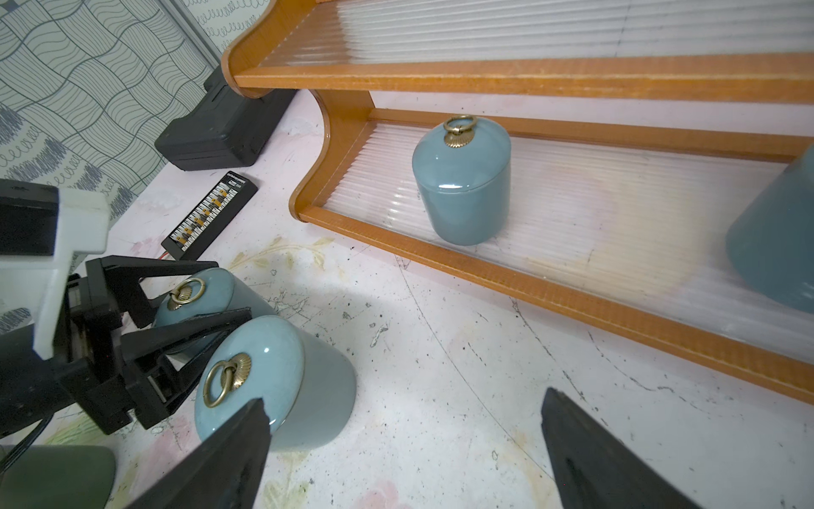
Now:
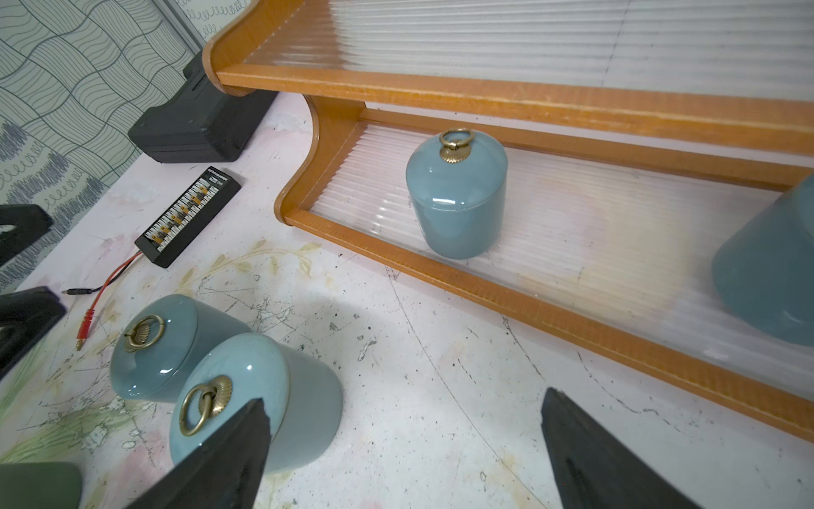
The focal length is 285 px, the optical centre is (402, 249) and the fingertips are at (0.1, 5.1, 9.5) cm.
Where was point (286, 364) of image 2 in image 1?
[302, 347]
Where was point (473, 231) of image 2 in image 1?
[480, 215]
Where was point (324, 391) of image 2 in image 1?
[338, 375]
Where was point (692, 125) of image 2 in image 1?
[682, 83]
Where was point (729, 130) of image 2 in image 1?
[719, 85]
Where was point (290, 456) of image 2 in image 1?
[306, 435]
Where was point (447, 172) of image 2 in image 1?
[452, 157]
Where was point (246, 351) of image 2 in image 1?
[265, 333]
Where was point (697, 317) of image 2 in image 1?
[713, 294]
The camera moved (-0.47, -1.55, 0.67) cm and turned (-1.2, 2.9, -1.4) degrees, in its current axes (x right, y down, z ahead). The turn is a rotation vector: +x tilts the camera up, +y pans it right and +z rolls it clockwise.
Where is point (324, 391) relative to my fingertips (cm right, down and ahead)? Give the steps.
In image 1: (338, 375)
Lens distortion: small
Corrected for the turn = (338, 375) rotated by (1.2, -2.9, 1.4) degrees = (320, 368)
Shift in y = 368 - 391 = -23 px
Pixels from centre = 368 - 249 = 119 px
Depth = (focal length * move down - pixels from centre * move ahead) / shift = (285 * (-1.55) - 119 * 0.67) / (-23) = (-441.75 - 79.73) / (-23) = -521.48 / (-23) = 22.7 cm
Right of the camera: about -6.2 cm
Down from the camera: about 10.6 cm
From the fingertips = (right, down, depth) - fingertips = (-6.2, 10.6, 22.7) - (0.1, 5.1, 9.5) = (-6.3, 5.5, 13.2) cm
Would the fingertips close on that exact spot? no
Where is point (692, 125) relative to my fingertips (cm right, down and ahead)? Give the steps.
In image 1: (682, 83)
Lens distortion: small, but non-square pixels can throw off triangulation
Depth by eye: about 10.5 cm
Right of the camera: about 10.7 cm
Down from the camera: about -4.2 cm
From the fingertips = (right, down, depth) - fingertips = (10.7, -4.2, 10.5) - (0.1, 5.1, 9.5) = (10.6, -9.3, 1.0) cm
Would the fingertips close on that exact spot? no
